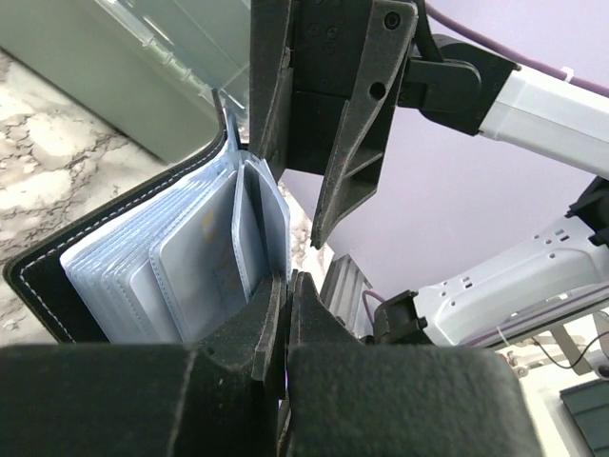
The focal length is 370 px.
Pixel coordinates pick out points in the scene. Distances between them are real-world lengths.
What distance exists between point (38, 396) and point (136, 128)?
41.1cm

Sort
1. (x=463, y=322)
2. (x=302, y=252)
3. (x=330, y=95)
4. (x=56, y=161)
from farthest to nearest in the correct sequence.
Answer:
(x=302, y=252)
(x=463, y=322)
(x=56, y=161)
(x=330, y=95)

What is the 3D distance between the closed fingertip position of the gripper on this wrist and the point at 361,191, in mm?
90

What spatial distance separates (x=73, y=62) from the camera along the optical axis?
331 mm

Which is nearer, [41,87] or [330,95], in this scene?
[330,95]

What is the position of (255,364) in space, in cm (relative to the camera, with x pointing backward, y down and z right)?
(-6.4, 2.2, -0.9)

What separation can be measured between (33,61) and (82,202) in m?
0.140

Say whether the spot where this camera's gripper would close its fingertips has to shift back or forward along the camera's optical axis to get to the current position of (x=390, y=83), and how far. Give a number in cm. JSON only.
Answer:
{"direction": "forward", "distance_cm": 2.8}

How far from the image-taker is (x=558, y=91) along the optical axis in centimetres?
27.4

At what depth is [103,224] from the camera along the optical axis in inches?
4.73

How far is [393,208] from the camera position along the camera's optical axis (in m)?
0.724

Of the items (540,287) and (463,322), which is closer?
(540,287)

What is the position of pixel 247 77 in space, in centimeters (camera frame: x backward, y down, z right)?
(-36.9, -15.4, -5.9)

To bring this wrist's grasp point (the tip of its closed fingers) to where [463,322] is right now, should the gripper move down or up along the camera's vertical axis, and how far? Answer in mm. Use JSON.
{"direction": "down", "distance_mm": 81}

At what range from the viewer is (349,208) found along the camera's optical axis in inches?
8.07

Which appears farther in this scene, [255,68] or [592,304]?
[592,304]

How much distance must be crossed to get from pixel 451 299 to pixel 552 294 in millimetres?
99

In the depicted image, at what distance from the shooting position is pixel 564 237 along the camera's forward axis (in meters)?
0.375

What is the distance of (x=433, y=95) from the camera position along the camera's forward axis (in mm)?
257

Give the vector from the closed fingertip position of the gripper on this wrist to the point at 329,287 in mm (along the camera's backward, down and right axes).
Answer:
(-494, 74, 44)

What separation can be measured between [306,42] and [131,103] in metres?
0.243

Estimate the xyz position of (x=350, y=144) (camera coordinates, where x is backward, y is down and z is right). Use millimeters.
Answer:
(-176, -42, 20)

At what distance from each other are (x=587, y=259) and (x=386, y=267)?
432mm

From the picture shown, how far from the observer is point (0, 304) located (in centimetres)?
22.6

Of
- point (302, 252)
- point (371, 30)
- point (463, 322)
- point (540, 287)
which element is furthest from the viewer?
point (302, 252)

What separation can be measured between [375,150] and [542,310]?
64.4 cm

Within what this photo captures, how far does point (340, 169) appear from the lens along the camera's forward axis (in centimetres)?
17.4
